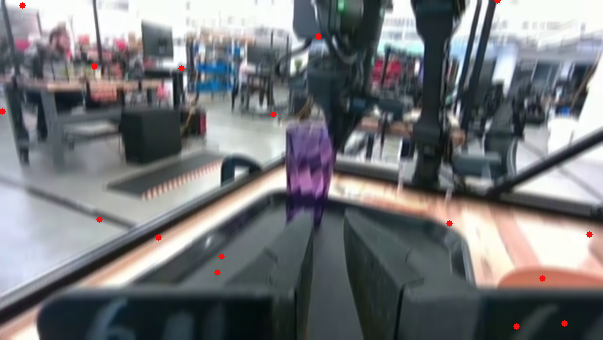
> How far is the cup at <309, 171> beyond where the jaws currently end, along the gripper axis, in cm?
36.0 cm
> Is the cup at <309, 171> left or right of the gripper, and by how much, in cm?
left 0.2 cm
